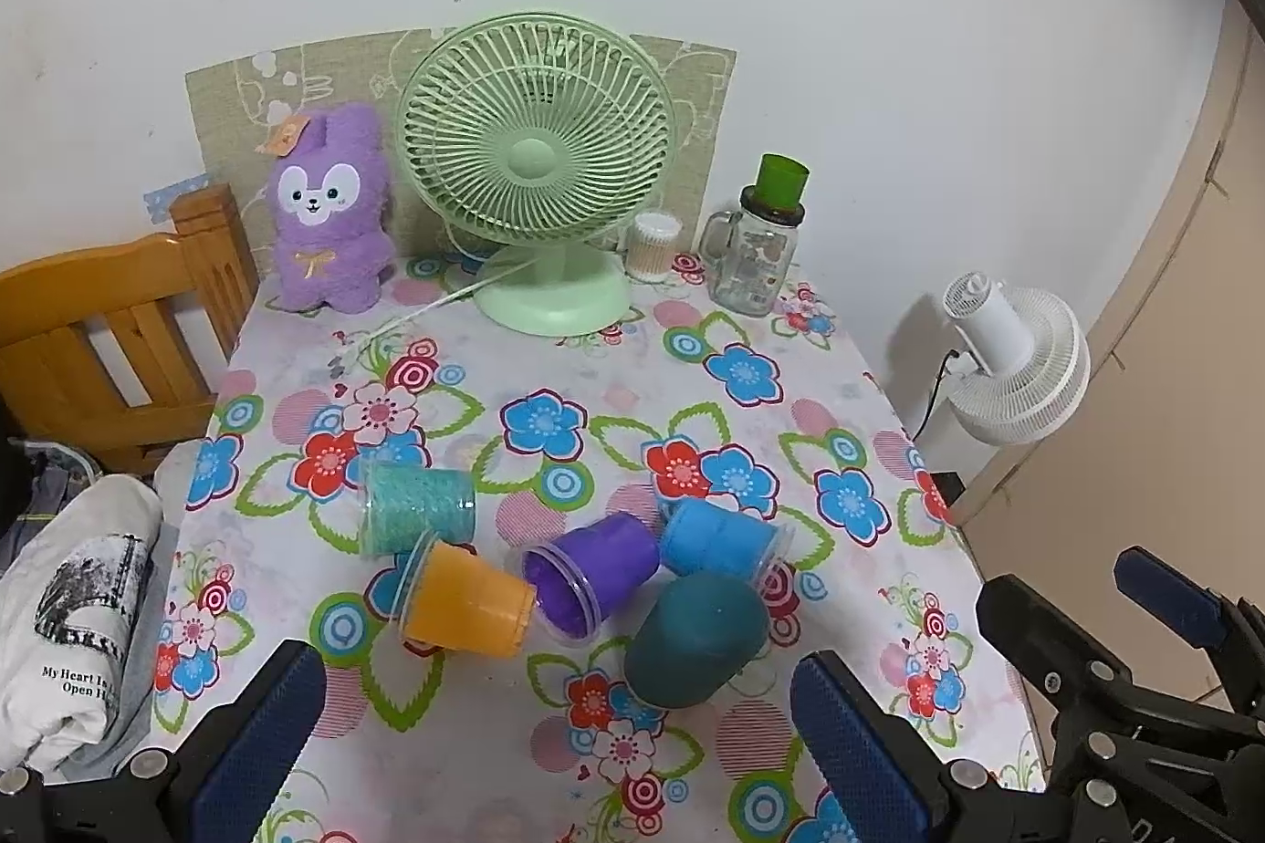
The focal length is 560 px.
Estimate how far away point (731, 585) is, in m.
0.293
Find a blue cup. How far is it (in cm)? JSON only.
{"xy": [718, 538], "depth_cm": 36.9}
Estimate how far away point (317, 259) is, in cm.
51.4
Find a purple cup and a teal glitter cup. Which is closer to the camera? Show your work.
Purple cup: pixel (590, 571), depth ≈ 33.6 cm
Teal glitter cup: pixel (417, 506), depth ≈ 37.1 cm
Comparison: 33.6 < 37.1
Closer to the camera: purple cup
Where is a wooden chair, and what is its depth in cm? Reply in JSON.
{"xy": [91, 331], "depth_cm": 58.5}
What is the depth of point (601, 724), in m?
0.348
